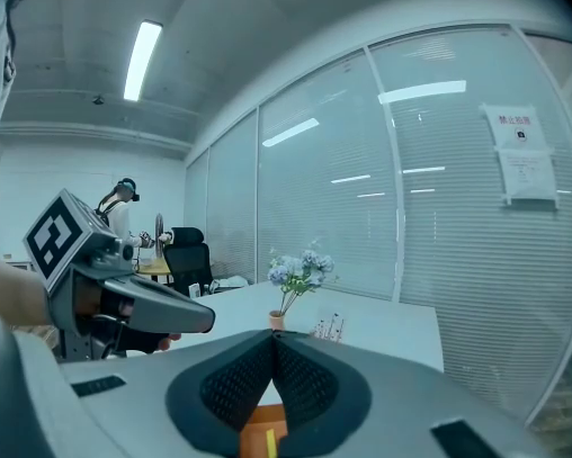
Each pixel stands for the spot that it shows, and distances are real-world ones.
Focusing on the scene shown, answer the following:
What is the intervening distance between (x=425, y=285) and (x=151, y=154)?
4322 mm

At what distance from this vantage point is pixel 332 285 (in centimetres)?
101.2

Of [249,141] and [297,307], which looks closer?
[297,307]

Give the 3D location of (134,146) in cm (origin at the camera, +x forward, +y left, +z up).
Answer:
(246.7, 295.1, 172.3)

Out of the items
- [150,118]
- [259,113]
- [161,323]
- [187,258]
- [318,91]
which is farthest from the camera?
[150,118]

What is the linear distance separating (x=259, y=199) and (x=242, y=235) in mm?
416

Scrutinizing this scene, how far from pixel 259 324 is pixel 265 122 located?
1.675 m

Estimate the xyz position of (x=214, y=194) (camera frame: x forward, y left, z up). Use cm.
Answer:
(212.1, 94.3, 47.8)

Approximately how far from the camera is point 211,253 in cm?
214.2

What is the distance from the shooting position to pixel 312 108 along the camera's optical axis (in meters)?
1.151

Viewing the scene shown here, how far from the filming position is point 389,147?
82.5 cm

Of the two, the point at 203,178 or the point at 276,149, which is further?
the point at 203,178

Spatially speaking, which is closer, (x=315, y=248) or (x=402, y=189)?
(x=315, y=248)

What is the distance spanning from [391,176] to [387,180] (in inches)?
1.19

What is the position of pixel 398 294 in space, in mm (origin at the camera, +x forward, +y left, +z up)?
(757, -583, -323)

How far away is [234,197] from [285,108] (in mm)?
1008

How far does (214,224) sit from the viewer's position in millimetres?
2083

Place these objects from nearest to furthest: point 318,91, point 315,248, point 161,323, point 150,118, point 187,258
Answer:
point 161,323
point 315,248
point 318,91
point 187,258
point 150,118

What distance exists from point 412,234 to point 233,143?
1966 mm

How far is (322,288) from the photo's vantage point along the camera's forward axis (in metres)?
1.034

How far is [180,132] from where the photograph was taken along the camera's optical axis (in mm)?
2848

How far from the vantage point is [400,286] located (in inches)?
29.82

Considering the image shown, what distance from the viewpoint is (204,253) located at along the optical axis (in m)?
1.549
